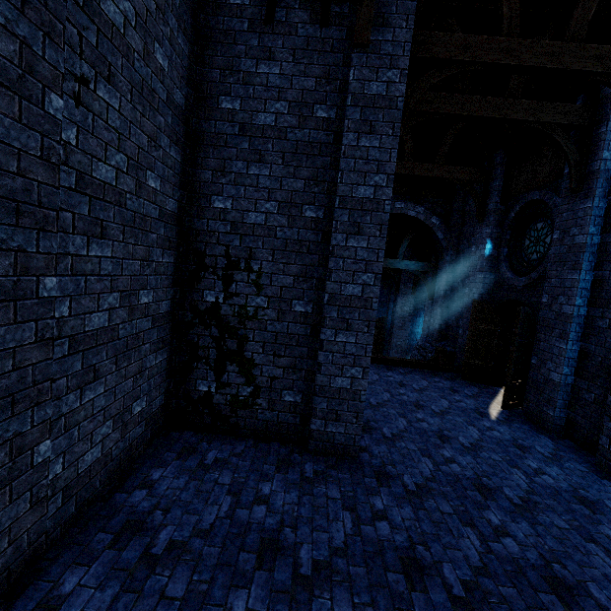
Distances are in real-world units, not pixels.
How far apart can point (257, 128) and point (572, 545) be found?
7.06 metres

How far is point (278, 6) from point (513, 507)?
8.14 metres

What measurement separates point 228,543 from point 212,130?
18.4 feet

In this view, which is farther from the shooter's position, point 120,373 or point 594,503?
point 594,503

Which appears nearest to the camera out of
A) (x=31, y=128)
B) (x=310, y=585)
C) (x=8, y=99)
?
(x=8, y=99)

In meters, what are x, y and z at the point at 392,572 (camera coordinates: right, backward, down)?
(0.89, -3.26, 2.71)

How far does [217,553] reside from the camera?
324 centimetres

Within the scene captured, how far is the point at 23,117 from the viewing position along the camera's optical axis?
2.30 m

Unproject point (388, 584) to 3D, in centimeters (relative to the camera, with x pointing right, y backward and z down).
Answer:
(81, -311, 272)

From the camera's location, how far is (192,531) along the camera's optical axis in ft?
11.3

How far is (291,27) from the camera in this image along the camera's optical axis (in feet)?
15.8

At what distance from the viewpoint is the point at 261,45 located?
4863 millimetres

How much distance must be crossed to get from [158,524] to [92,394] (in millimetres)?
1608

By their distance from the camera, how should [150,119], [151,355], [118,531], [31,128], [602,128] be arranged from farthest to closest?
[602,128] → [151,355] → [150,119] → [118,531] → [31,128]

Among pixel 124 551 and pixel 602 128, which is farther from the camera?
pixel 602 128

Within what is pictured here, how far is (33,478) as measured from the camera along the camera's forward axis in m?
2.79

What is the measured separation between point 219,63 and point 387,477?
22.7 ft

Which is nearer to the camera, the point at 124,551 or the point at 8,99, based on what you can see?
the point at 8,99

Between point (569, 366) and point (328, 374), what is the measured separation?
5.54 m

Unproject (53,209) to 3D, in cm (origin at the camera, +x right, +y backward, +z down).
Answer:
(-215, -266, -82)

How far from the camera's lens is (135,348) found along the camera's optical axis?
13.8 feet

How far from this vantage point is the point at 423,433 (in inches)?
251

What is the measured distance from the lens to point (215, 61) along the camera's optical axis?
193 inches
